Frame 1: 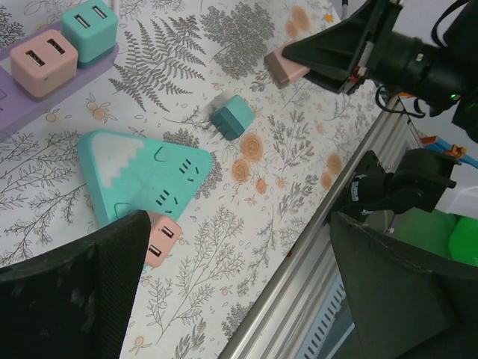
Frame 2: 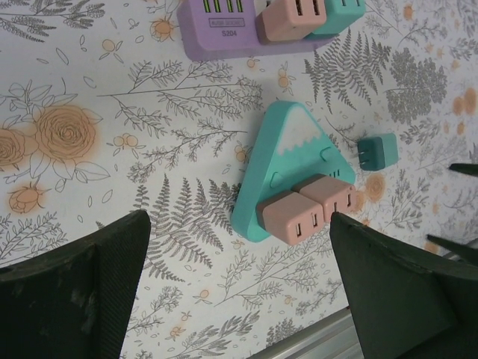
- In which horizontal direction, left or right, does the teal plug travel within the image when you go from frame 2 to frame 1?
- left
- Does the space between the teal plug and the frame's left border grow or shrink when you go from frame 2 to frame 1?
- shrink
